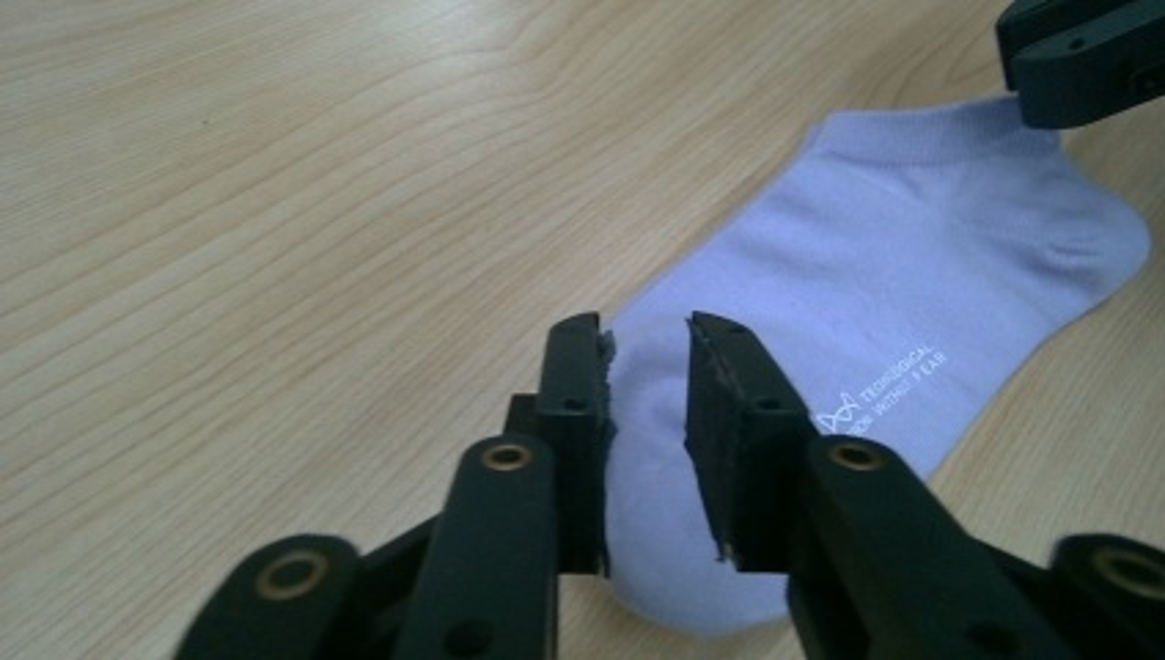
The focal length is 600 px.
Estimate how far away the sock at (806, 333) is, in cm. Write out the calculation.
Real size ≈ 8.4 cm
Edges: (715, 238), (934, 466)
Size in the image = √((934 - 715)² + (466 - 238)²) = 316 px
Depth = focal length × real size / size in the image = 600 × 8.4 / 316 = 15.9 cm
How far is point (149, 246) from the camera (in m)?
0.168
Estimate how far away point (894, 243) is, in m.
0.174
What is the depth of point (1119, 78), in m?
0.134
